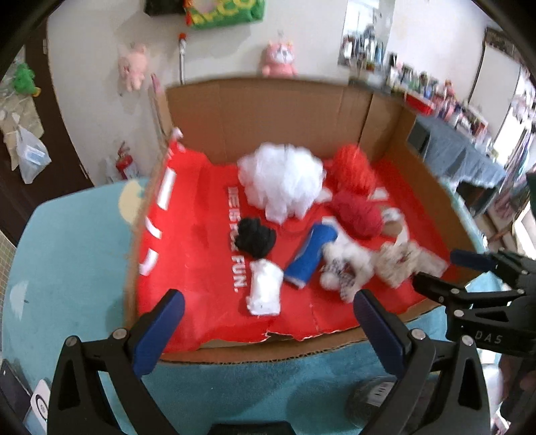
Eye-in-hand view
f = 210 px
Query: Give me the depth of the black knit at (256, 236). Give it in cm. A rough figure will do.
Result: 19
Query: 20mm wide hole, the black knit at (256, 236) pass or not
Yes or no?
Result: no
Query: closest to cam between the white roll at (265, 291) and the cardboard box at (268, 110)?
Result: white roll
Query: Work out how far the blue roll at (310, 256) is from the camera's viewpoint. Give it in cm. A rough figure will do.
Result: 20
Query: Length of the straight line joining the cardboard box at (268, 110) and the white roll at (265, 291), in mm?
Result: 222
